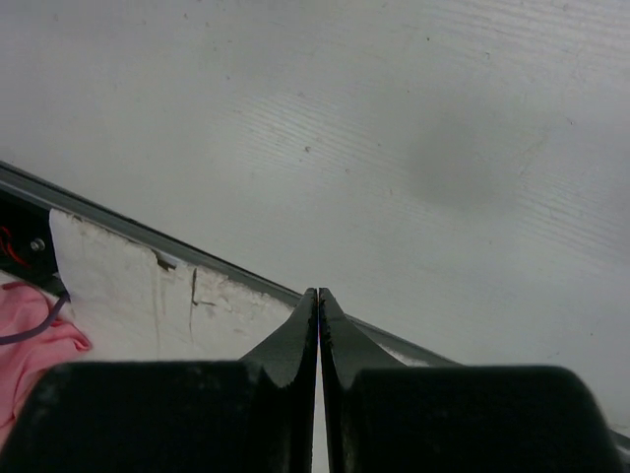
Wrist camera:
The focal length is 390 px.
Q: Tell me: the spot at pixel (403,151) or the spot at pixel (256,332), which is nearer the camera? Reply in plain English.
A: The spot at pixel (403,151) is closer to the camera.
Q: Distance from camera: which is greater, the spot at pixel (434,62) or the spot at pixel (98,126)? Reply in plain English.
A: The spot at pixel (98,126) is the more distant one.
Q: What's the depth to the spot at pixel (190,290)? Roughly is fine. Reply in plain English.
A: Maybe 341 mm.
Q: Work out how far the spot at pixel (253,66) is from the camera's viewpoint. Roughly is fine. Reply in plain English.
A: It's roughly 259 mm from the lens.
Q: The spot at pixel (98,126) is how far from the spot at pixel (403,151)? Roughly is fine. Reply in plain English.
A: Approximately 255 mm.
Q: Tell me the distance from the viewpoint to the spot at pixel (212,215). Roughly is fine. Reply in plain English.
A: Looks like 315 mm.
